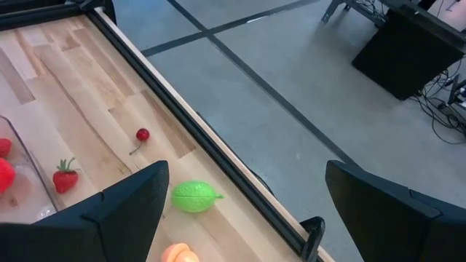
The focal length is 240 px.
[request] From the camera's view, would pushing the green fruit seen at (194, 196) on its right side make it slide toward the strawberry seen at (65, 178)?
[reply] Yes
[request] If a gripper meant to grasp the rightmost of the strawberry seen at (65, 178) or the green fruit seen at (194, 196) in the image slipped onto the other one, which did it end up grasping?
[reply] The strawberry
